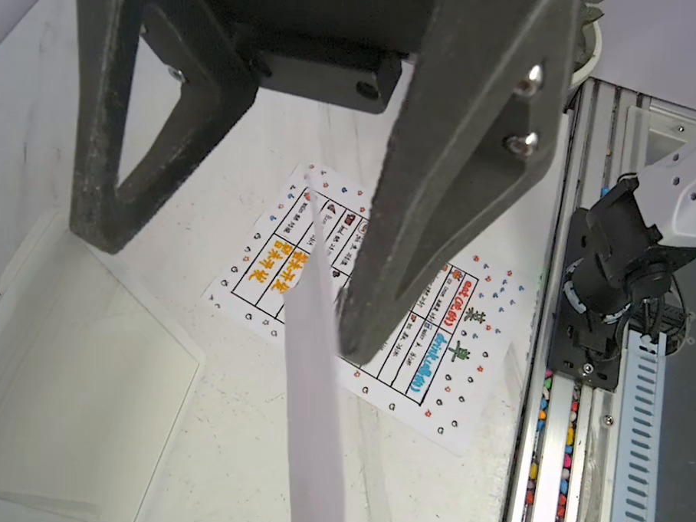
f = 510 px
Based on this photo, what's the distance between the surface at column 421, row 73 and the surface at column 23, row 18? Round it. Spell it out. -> Seventy-eight centimetres
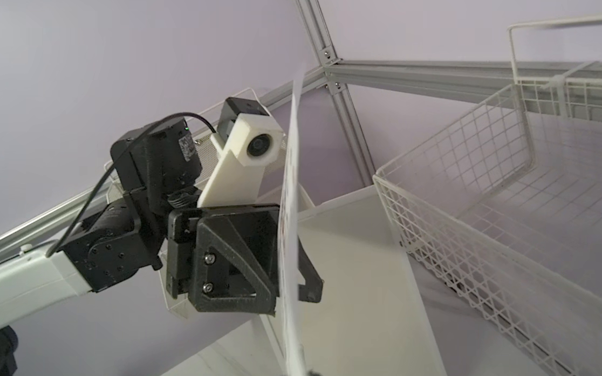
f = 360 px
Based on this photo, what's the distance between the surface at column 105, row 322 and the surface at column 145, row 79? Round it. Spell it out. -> Fifty centimetres
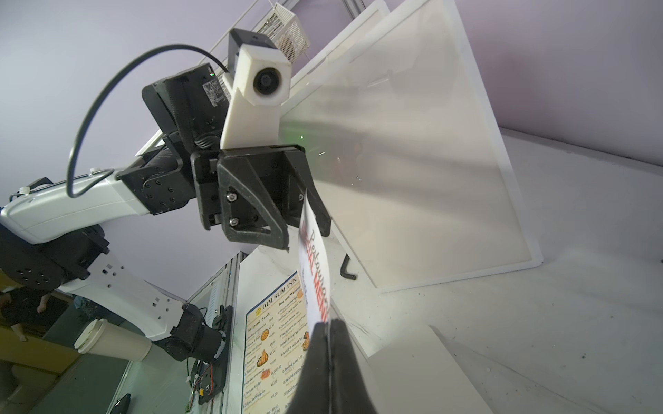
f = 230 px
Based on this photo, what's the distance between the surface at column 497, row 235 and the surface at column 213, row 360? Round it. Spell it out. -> Sixty-two centimetres
